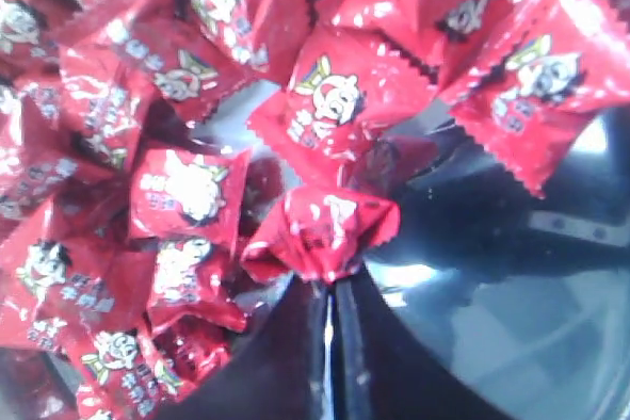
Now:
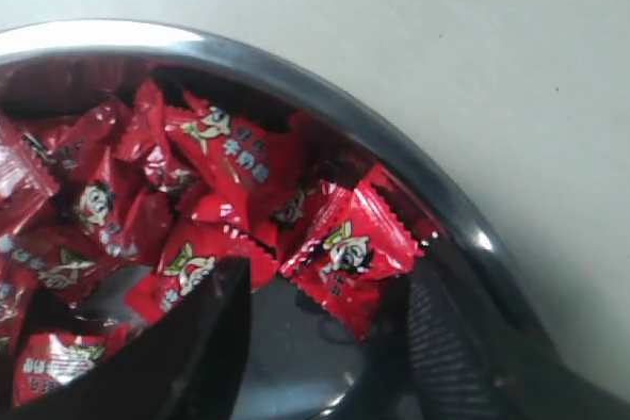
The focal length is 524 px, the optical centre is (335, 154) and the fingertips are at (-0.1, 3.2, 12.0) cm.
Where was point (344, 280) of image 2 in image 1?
[533, 110]
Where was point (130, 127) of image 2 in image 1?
out of view
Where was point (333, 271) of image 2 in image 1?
[519, 97]
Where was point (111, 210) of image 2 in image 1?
[238, 2]
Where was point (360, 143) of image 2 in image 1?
out of view
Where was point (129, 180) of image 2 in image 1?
out of view
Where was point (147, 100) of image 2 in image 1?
out of view
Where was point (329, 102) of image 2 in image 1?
out of view
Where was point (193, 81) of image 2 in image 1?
out of view
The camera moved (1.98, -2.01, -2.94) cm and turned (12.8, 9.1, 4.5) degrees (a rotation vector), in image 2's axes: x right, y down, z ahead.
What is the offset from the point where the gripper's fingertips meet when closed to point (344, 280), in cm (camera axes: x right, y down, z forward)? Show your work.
Same point in image 1: (533, 110)
Lens distortion: small
Corrected for the turn = (533, 110) rotated by (-12.8, -9.1, -4.5) degrees = (444, 215)
Parallax in x = 444 - 344 = 100 px
Pixels from centre = 444 - 335 = 109 px
Depth = (focal length × move right - pixels from centre × move ahead) / parallax = (524 × 1.98 - 109 × (-2.94)) / 100 = (1037.52 - (-320.46)) / 100 = 1357.98 / 100 = 13.6 cm
Right of the camera = (x - centre x) × depth / focal length = (344 - 335) × 13.6 / 524 = 0.2 cm
Down from the camera = (y - centre y) × depth / focal length = (280 - 154) × 13.6 / 524 = 3.3 cm
Offset = (right, down, depth) - fingertips = (0.2, 3.3, 13.6) - (-0.1, 3.2, 12.0) = (0.3, 0.1, 1.6) cm
If I closed now, would that point be between the fingertips? maybe
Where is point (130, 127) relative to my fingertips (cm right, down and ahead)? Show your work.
Same point in image 1: out of view, so can't triangulate
Depth ≈ 14.7 cm
Right of the camera = (x - centre x) × depth / focal length = (130 - 335) × 14.7 / 524 = -5.8 cm
Down from the camera = (y - centre y) × depth / focal length = (127 - 154) × 14.7 / 524 = -0.8 cm
Offset = (right, down, depth) - fingertips = (-5.8, -0.8, 14.7) - (-0.1, 3.2, 12.0) = (-5.7, -4.0, 2.7) cm
If I closed now, would that point be between the fingertips? no
